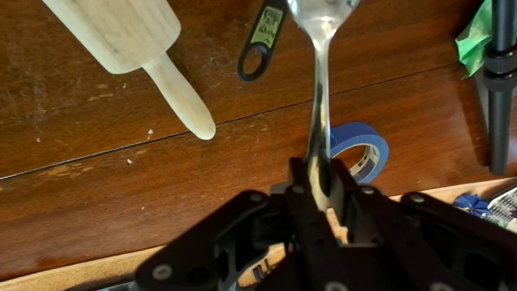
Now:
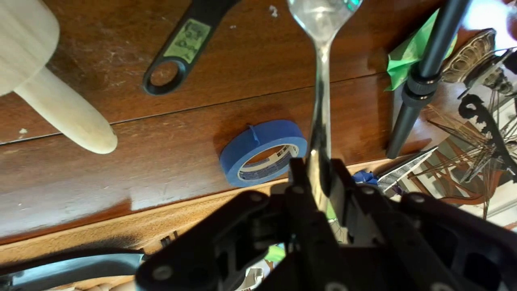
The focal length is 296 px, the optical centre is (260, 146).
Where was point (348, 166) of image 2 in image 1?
[445, 188]
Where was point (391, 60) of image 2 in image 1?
[459, 43]
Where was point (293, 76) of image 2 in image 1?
[360, 72]
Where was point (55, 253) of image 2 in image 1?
hidden
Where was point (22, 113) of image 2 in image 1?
[151, 115]
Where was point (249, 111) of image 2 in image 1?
hidden
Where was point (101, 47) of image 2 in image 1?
[204, 53]
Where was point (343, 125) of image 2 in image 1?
[426, 131]
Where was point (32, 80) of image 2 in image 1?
[162, 65]
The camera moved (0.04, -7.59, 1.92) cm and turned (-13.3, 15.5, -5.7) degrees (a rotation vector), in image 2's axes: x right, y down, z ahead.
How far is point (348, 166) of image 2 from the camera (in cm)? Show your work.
In image 1: (445, 188)
Lens distortion: small
With the camera's turn undone = (445, 188) rotated by (13.3, -15.5, 5.7) degrees = (345, 130)
Parallax in y = 130 - 166 = -36 px
Pixels from centre = 130 - 146 = -16 px
Depth = (focal length * move down - pixels from centre * move ahead) / parallax = (296 * (-7.59) - (-16) * 1.92) / (-36) = (-2246.64 - (-30.72)) / (-36) = -2215.92 / (-36) = 61.6 cm
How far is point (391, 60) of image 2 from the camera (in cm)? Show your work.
In image 1: (459, 43)
Lens distortion: small
With the camera's turn undone = (459, 43) rotated by (13.3, -15.5, 5.7) degrees = (383, -4)
Parallax in y = -4 - 60 = -64 px
Pixels from centre = -4 - 146 = -150 px
Depth = (focal length * move down - pixels from centre * move ahead) / parallax = (296 * (-7.59) - (-150) * 1.92) / (-64) = (-2246.64 - (-288)) / (-64) = -1958.64 / (-64) = 30.6 cm
